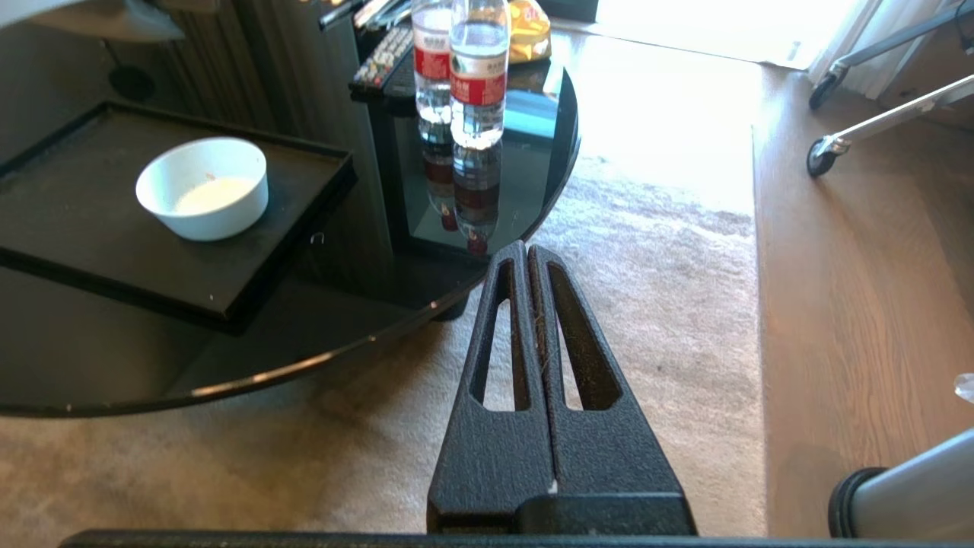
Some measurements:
- In camera-relative terms, what left/right, up/down and forward/back movement carries the tray at 82,237 to the position of the bowl at 201,185? (Unit: centimeters)
- right by 8.0 cm; up by 6.1 cm; forward by 6.0 cm
- I'm curious, is the bowl at 201,185 narrower than 28 cm?
- yes
